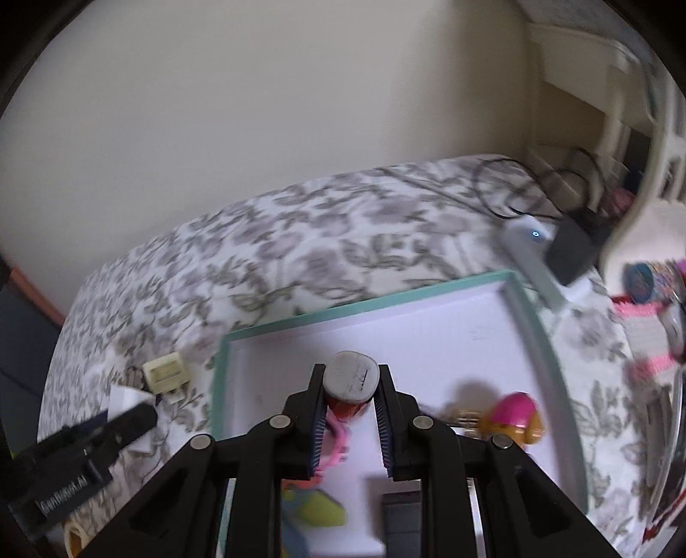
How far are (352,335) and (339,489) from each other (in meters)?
0.137

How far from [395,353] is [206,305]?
247 mm

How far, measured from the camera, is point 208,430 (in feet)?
0.722

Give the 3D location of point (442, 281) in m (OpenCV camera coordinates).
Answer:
(0.096, -0.021, 0.254)

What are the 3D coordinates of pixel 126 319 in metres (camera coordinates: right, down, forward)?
(-0.408, 0.032, 0.358)

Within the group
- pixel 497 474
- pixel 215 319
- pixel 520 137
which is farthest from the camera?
pixel 520 137

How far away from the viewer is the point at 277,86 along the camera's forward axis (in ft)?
1.003

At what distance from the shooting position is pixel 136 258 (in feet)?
1.553

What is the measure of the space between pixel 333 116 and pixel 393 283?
30.8 centimetres

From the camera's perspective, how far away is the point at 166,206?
0.453 metres

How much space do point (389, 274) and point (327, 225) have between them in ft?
0.402

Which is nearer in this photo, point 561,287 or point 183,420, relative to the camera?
point 561,287

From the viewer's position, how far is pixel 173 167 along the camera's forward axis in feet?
1.285

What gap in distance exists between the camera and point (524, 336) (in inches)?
7.79

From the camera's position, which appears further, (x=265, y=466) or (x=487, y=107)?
(x=487, y=107)

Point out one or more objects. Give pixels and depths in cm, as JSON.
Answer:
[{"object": "grey-capped tube", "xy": [352, 378], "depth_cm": 9.4}]

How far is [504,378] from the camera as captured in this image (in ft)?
0.609

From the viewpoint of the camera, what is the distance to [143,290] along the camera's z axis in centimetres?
38.7
